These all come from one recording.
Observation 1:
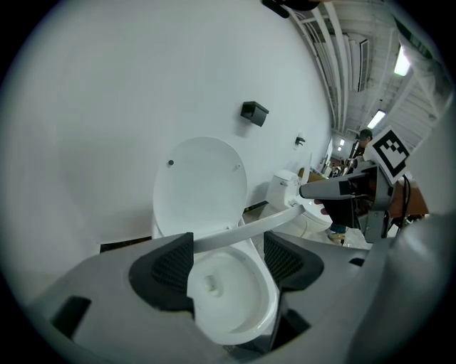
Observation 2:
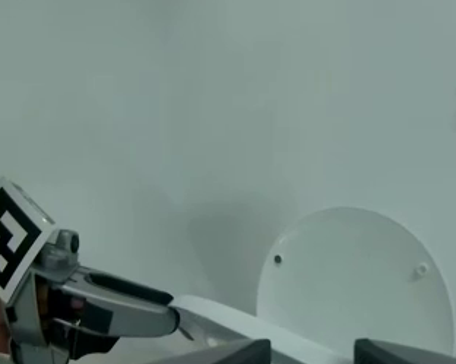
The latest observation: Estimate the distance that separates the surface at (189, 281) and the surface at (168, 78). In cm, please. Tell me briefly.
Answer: Roughly 81.9cm in a straight line.
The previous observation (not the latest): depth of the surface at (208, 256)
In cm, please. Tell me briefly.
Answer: 42.7cm or so.
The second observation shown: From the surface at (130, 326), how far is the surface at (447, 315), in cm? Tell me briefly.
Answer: The distance is about 35.9cm.
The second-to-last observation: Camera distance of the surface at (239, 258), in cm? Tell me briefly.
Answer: 44.5cm or so.
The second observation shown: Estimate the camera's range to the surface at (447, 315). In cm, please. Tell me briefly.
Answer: Looks like 15.2cm.
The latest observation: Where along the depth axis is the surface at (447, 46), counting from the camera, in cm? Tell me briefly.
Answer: Depth: 34.2cm.
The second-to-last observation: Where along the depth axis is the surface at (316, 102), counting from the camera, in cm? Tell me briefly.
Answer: Around 131.3cm.
